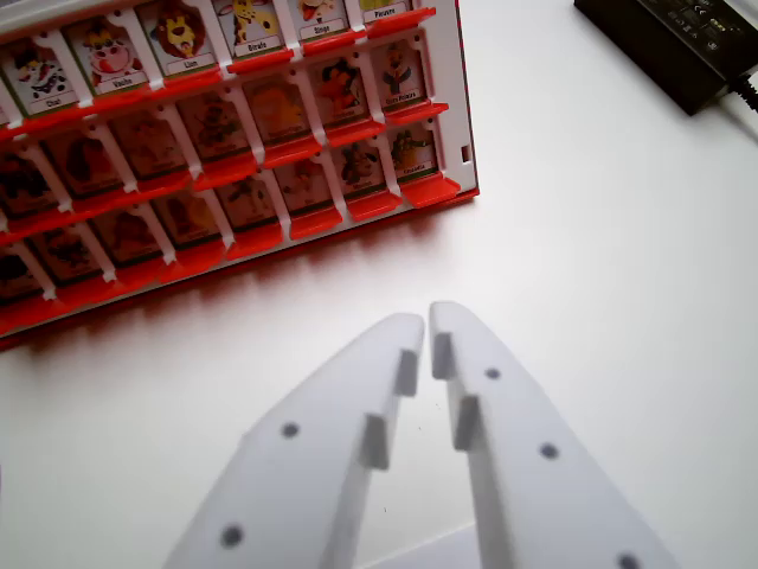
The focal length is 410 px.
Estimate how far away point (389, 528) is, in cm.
19.4
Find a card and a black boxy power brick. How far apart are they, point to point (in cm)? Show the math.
Card: pixel (172, 24), depth ≈ 17.8 cm
Black boxy power brick: pixel (695, 46), depth ≈ 24.2 cm
Gap in the image plane ≈ 27.9 cm
Depth gap = 24.2 − 17.8 = 6.4 cm
Total distance = √(gap in the image plane² + depth gap²) = √(27.9² + 6.4²) = 28.6 cm
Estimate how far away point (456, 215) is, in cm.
24.5
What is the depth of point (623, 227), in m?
0.24
